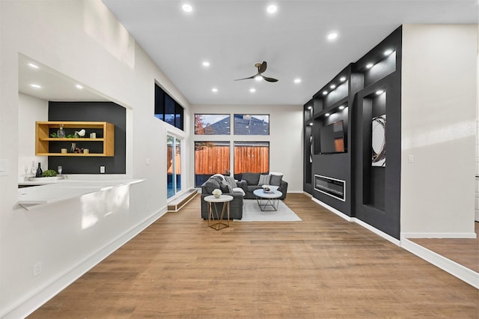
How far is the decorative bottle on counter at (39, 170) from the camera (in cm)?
326.2
